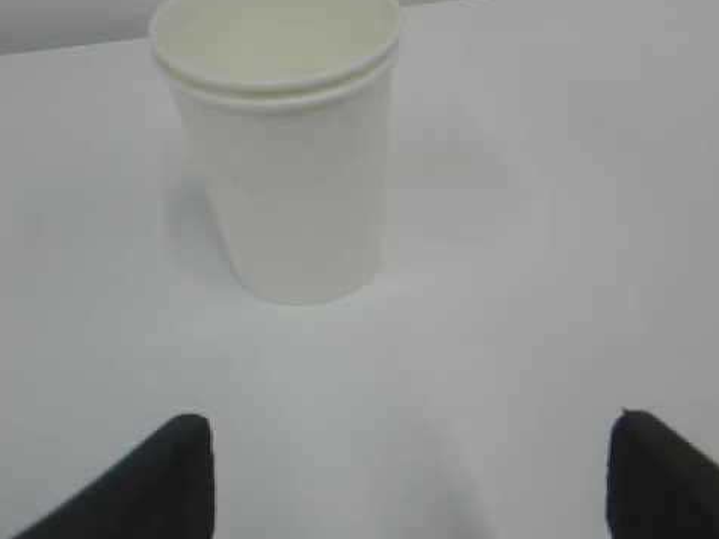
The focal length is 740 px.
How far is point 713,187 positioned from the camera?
282mm

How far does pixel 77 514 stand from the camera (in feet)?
0.28

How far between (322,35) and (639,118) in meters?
0.16

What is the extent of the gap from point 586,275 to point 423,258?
0.184ft

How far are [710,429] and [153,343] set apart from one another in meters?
0.17

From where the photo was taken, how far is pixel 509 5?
16.44 inches

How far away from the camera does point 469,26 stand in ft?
1.31

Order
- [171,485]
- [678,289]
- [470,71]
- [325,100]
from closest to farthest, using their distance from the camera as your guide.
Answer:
[171,485]
[325,100]
[678,289]
[470,71]

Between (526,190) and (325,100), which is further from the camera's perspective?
(526,190)

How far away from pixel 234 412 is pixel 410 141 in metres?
0.15

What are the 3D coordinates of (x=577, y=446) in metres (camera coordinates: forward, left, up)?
(0.199, -0.059, -0.048)

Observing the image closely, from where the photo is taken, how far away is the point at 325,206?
0.714ft

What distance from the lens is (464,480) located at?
0.19 metres

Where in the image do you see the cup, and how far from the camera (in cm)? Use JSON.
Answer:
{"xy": [287, 132], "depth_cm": 19.4}

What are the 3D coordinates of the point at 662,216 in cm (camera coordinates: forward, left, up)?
(27.0, -11.2, 2.0)

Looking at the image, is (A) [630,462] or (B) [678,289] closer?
(A) [630,462]

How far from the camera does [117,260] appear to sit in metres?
0.27

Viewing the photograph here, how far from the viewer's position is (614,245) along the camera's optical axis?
26.0 cm
